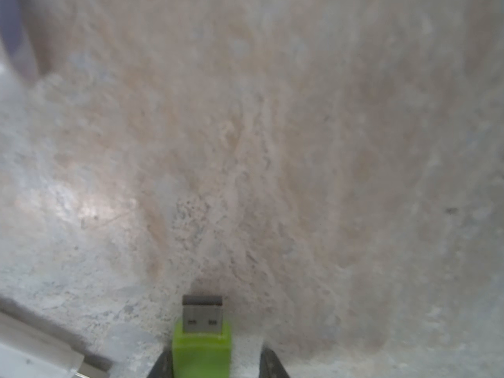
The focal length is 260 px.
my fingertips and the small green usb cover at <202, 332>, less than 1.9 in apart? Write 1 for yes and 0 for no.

1

